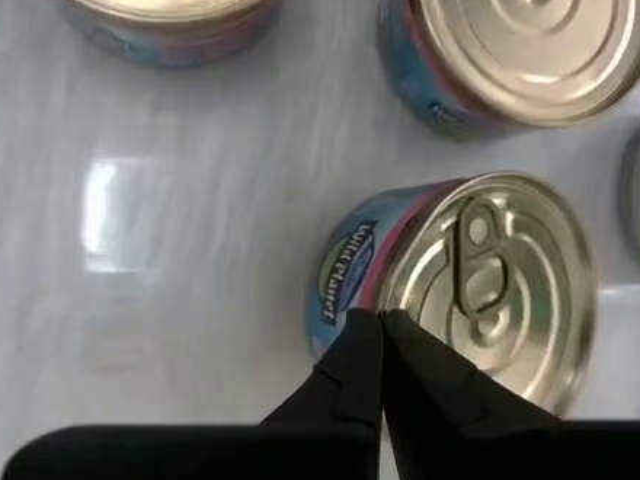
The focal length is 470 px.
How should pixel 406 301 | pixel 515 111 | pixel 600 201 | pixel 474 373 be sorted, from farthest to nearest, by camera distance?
pixel 600 201, pixel 515 111, pixel 406 301, pixel 474 373

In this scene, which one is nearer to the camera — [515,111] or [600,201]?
[515,111]

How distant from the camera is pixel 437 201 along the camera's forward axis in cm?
11.8

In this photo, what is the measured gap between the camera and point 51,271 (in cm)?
15.3

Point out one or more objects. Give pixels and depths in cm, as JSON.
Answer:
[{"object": "gold-lidded tin", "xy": [482, 282], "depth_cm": 12.1}]

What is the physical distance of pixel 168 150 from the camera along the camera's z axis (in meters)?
0.161

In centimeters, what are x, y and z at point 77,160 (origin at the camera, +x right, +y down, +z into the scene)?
(-7.8, -2.6, 15.5)

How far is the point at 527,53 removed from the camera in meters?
0.143

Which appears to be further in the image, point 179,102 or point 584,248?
point 179,102

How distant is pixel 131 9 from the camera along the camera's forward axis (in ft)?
0.380

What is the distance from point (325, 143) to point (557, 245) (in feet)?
0.285

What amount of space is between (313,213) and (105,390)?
0.093 metres

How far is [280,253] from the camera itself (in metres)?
0.169

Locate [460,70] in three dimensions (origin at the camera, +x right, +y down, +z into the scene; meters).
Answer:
(0.041, -0.049, 0.137)

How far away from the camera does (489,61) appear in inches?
5.50

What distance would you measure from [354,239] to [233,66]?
0.252 ft

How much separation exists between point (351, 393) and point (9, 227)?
0.135 metres

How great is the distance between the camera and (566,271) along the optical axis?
12.6 cm
